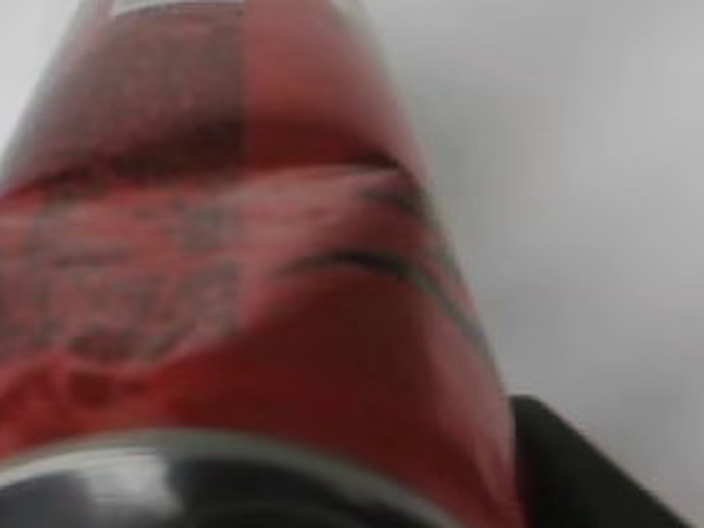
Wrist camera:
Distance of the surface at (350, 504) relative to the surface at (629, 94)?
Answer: 17 centimetres
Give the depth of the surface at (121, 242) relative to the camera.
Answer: 10 centimetres
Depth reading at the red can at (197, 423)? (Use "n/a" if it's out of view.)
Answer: 8 centimetres
